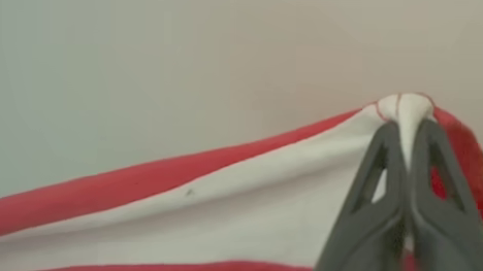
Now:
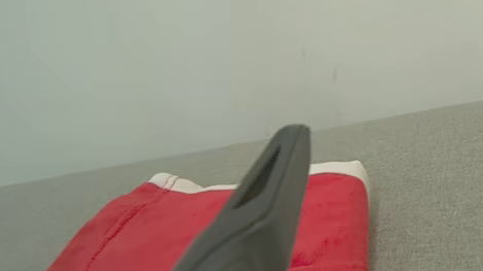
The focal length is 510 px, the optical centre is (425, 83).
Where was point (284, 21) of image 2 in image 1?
[254, 69]
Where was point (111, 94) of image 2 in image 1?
[71, 170]
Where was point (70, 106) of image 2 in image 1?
[33, 184]
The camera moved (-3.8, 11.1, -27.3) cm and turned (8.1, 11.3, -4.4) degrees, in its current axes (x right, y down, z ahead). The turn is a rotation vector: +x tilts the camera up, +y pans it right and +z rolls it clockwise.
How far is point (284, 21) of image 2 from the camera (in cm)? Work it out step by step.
Same point in image 1: (254, 69)
Lens distortion: small
Corrected for the turn = (254, 69) rotated by (-8.1, -11.3, 4.4) degrees = (130, 125)
Parallax in x = 130 − 284 = -154 px
Pixels from centre = 130 − 425 = -295 px
Depth = (focal length × move right − pixels from centre × move ahead) / parallax = (510 × (-3.8) − (-295) × (-27.3)) / (-154) = (-1938 − 8053.5) / (-154) = -9991.5 / (-154) = 64.9 cm
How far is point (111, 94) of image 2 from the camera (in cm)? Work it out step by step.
Same point in image 1: (71, 170)
Lens distortion: too large to triangulate
Depth ≈ 69.9 cm
